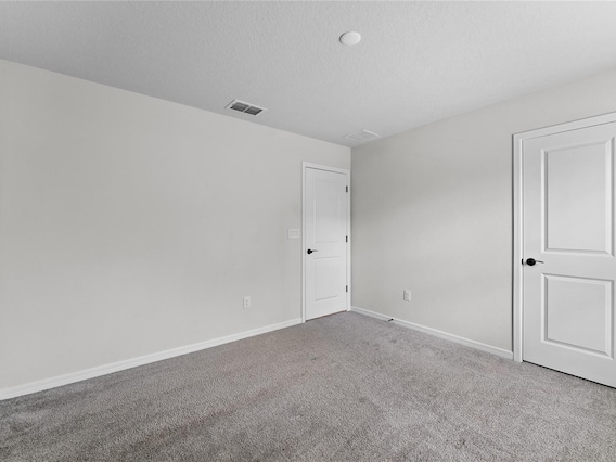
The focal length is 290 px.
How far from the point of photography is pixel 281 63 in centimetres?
221

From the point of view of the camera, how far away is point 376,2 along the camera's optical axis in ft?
5.27

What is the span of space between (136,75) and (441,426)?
3.39m

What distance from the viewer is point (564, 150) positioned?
7.94ft

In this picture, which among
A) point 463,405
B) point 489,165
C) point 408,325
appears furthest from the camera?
point 408,325

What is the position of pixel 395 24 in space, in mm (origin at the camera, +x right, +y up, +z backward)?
(536, 1260, -1763)

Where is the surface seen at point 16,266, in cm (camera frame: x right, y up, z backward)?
(-215, -26, -225)

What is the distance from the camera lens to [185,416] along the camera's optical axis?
197cm

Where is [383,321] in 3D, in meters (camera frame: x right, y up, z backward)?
(1.02, -1.21, -3.87)

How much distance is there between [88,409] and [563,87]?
4.46m

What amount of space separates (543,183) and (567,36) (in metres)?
1.17

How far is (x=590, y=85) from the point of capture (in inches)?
90.1

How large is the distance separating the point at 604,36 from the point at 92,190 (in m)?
3.91

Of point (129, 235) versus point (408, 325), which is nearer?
point (129, 235)

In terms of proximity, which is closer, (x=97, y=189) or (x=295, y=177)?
(x=97, y=189)

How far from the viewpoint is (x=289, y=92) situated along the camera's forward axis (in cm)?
268

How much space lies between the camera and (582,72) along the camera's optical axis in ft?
7.33

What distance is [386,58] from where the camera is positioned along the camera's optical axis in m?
2.11

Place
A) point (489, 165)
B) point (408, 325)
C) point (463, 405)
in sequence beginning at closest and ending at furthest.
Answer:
1. point (463, 405)
2. point (489, 165)
3. point (408, 325)

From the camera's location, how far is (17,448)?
1713 millimetres

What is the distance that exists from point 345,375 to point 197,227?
79.8 inches

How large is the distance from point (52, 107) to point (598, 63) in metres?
4.21
